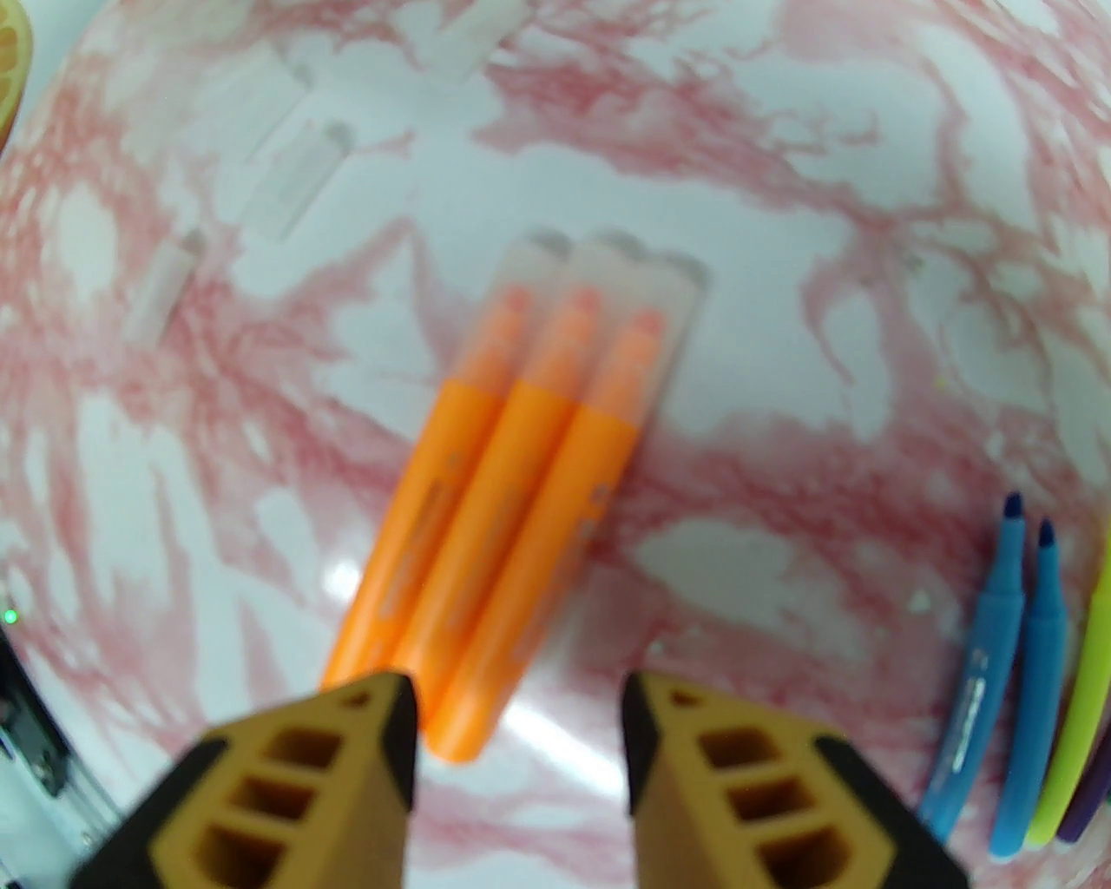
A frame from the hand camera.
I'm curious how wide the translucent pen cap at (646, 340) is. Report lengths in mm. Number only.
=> 16
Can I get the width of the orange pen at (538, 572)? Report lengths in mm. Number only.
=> 14
